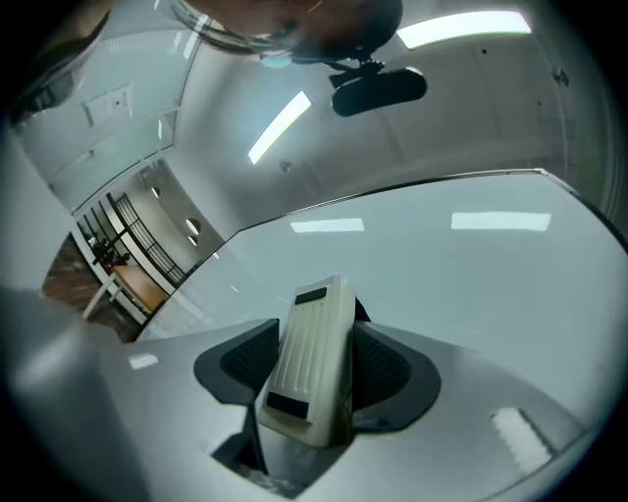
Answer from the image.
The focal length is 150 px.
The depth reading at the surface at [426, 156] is 1.54 m.
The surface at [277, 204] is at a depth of 2.54 m.
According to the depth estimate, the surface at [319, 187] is 2.51 m from the camera.
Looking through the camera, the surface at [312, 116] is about 1.71 m away.
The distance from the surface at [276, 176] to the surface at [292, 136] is 0.68 m.
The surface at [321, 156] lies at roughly 2.14 m from the camera.
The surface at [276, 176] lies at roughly 2.19 m from the camera.
